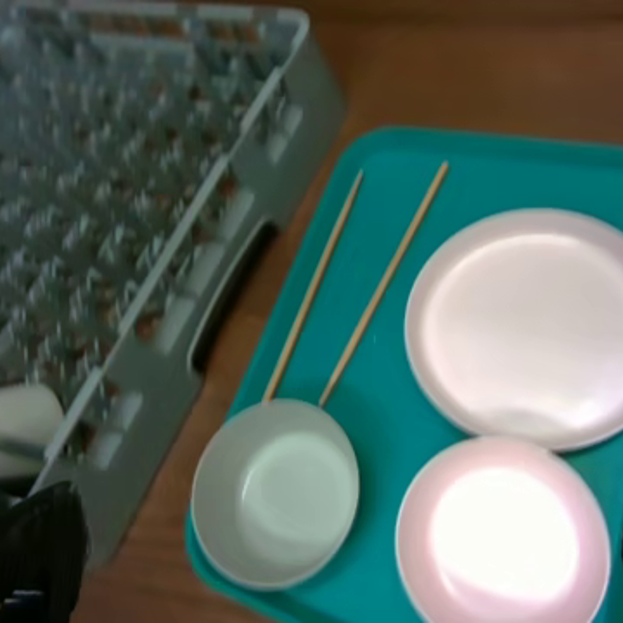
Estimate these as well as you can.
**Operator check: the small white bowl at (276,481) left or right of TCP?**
left

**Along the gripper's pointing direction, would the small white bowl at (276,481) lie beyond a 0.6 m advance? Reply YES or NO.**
NO.

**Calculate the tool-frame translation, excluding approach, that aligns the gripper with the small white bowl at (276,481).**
Left 0.059 m, then down 0.218 m.

